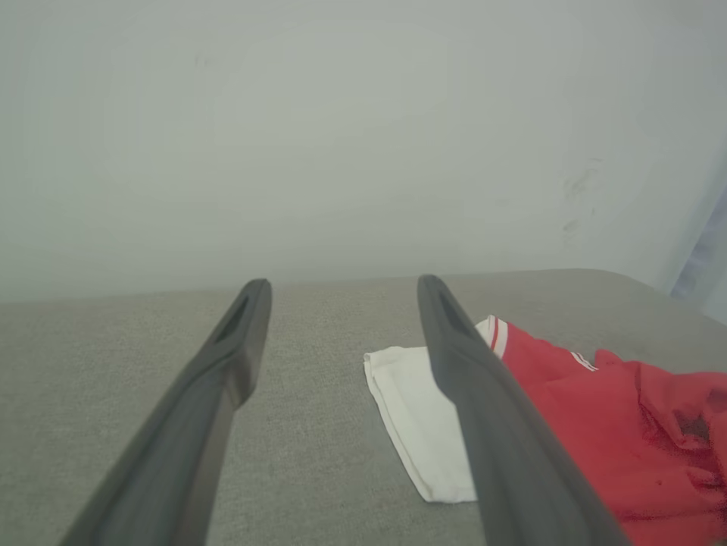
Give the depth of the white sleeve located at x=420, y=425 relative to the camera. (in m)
0.278 meters.
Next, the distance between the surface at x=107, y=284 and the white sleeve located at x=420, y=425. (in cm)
52.3 centimeters.
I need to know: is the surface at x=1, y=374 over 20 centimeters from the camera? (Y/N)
Y.
